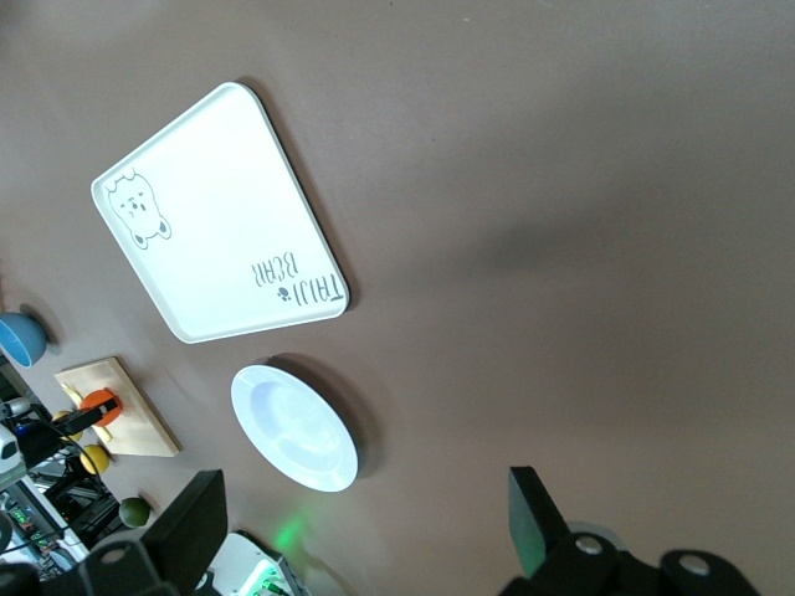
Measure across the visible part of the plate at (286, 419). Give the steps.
Real size ~ 21.9 cm
Edge pixels: (238, 372), (350, 484)
Apparent size = sqrt((350 - 238)**2 + (484 - 372)**2) = 158 px
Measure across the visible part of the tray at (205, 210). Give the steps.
Real size ~ 26.9 cm
Edge pixels: (166, 127), (261, 329)
Apparent size = sqrt((261 - 166)**2 + (329 - 127)**2) = 223 px
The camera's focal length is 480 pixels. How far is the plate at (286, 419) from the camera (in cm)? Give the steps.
Depth = focal length * real size / apparent size = 480 * 21.9 / 158 = 66.5 cm
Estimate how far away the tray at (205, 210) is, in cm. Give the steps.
Depth = focal length * real size / apparent size = 480 * 26.9 / 223 = 57.9 cm
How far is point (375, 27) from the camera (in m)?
0.38
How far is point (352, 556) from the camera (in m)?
0.83
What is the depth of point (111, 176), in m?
0.65
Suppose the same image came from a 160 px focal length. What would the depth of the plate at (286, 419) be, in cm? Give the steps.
Depth = focal length * real size / apparent size = 160 * 21.9 / 158 = 22.2 cm
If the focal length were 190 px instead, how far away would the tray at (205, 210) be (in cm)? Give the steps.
Depth = focal length * real size / apparent size = 190 * 26.9 / 223 = 22.9 cm
